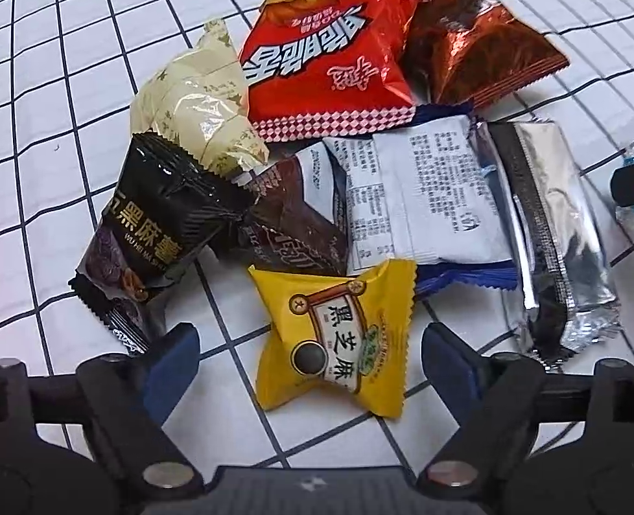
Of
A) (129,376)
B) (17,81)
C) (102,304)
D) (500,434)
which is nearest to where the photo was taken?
(500,434)

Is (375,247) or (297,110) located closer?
(375,247)

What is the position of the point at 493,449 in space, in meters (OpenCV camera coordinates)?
(0.027, 0.030, 0.068)

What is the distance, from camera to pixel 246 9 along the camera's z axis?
10.64 inches

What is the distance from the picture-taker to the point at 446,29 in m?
0.203

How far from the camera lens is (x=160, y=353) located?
11.6 cm

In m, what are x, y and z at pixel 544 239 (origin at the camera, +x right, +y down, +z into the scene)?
(0.091, -0.006, 0.180)

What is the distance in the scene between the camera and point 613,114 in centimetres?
24.1

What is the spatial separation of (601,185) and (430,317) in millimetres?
121

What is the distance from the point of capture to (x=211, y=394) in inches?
6.83

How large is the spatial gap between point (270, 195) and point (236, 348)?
0.199ft

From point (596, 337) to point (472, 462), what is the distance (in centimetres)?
13.8

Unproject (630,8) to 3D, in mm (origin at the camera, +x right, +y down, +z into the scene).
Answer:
(259, -197, 297)

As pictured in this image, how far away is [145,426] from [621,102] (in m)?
0.301

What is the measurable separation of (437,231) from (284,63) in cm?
10.0

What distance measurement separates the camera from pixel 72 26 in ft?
0.876

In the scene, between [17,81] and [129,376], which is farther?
[17,81]

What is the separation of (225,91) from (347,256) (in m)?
0.081

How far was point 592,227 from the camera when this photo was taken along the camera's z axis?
183 millimetres

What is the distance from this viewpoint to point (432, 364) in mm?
137

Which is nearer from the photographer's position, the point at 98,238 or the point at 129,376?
the point at 129,376

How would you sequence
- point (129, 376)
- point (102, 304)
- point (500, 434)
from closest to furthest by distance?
1. point (500, 434)
2. point (129, 376)
3. point (102, 304)

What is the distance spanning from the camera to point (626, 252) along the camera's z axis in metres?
0.201
